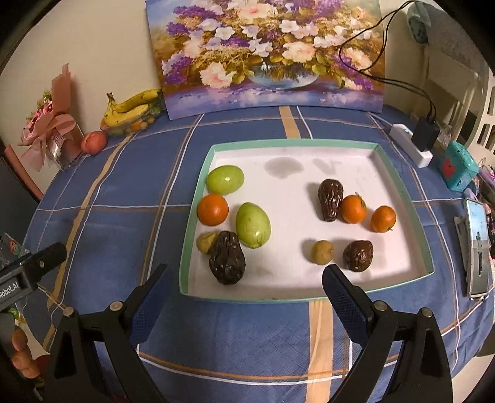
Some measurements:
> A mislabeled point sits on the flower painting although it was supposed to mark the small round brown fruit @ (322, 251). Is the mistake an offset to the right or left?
left
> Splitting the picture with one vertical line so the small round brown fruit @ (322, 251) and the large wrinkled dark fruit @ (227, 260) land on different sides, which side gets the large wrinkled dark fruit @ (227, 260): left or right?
left
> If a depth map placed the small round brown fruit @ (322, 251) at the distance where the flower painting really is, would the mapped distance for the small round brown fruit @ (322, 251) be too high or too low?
too high
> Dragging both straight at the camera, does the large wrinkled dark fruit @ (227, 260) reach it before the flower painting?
yes
